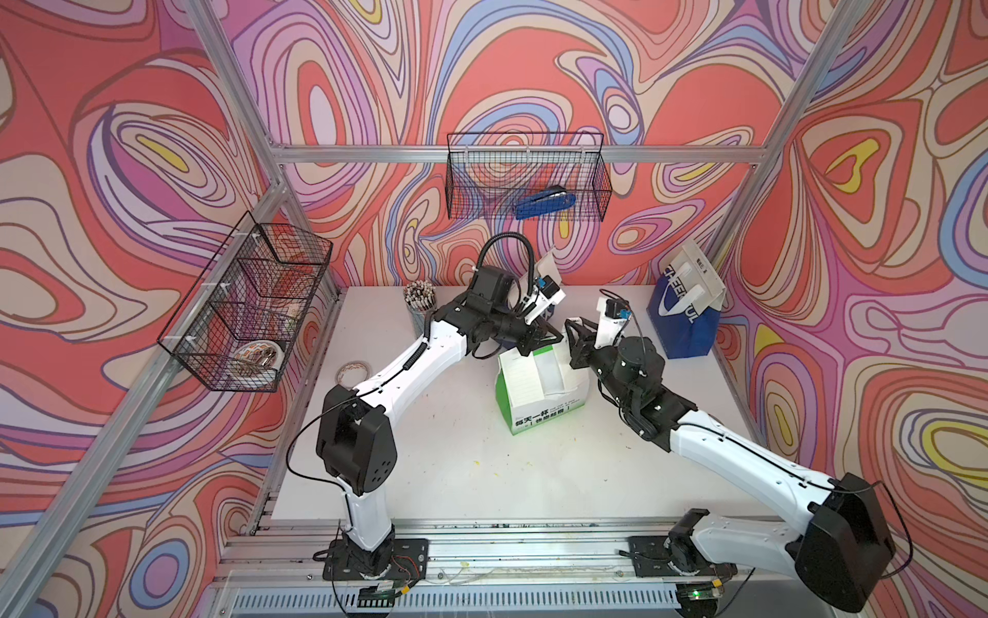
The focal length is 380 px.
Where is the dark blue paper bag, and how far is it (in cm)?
(685, 305), 94.4 cm
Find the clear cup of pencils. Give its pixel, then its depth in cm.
(419, 296), 95.6 cm
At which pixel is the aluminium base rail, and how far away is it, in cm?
(476, 568), 74.3 cm
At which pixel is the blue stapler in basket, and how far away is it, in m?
(557, 198), 0.904 m
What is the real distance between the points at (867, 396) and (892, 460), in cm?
10.9
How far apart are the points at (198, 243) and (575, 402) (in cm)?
84.2
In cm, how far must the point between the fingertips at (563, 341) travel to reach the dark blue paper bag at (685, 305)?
38.9
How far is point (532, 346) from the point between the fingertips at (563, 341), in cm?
7.6
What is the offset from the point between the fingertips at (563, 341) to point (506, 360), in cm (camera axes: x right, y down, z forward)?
-11.6, 3.7, -1.3
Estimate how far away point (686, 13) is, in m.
0.733
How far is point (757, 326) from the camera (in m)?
0.967
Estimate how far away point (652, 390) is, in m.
0.612
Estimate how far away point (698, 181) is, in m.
0.990
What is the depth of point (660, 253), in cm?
116.7
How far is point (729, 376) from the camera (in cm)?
107.4
